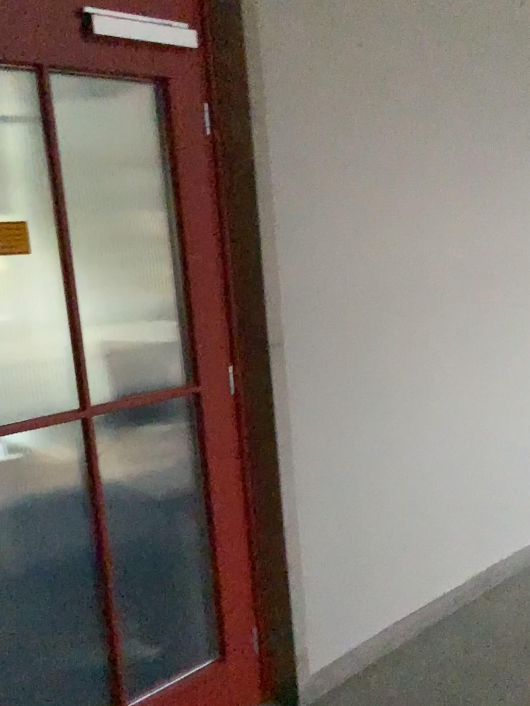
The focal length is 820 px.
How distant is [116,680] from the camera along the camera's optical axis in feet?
7.44

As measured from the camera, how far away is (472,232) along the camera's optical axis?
11.0 feet

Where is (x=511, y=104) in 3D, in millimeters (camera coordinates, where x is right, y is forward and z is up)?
(1044, 3518, 1052)

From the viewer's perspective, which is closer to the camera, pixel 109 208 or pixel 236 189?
pixel 109 208

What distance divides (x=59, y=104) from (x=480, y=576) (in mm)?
2551

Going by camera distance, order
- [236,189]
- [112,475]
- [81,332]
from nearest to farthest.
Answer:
[81,332] < [236,189] < [112,475]

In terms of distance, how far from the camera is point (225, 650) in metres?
2.57

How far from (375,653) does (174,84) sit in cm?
205

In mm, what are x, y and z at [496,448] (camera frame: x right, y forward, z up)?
(1008, 3564, -417)

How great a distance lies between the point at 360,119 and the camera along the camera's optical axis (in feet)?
9.34

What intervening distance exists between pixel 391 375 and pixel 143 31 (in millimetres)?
1442

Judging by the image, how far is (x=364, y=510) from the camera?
293 centimetres

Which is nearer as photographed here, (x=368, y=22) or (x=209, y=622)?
(x=209, y=622)

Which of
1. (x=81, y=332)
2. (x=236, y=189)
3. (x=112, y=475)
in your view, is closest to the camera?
(x=81, y=332)

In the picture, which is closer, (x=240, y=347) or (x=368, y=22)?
(x=240, y=347)

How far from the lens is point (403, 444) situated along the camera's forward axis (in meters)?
3.08

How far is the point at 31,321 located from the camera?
83.0 inches

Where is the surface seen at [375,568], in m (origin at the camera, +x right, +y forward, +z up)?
(0.41, 2.99, -0.79)

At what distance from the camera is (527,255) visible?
3.68 m

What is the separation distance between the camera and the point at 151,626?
291cm

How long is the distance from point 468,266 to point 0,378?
6.61ft

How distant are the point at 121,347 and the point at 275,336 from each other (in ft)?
1.63

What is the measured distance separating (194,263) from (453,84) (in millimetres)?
1417
